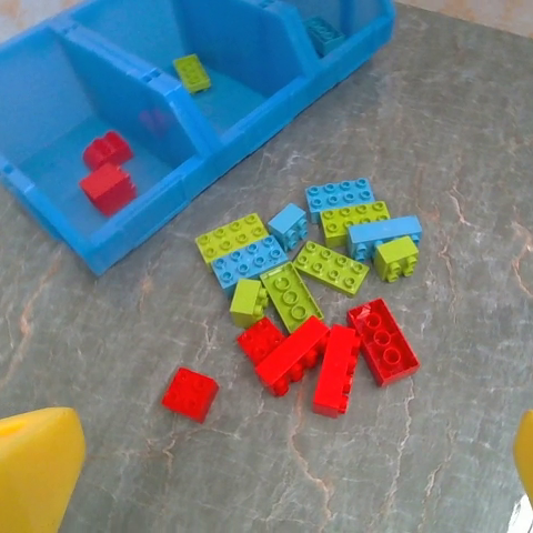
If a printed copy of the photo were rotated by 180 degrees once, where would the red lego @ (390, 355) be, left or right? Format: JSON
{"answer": "left"}
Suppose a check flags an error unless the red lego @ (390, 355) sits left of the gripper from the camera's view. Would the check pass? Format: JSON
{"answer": "no"}
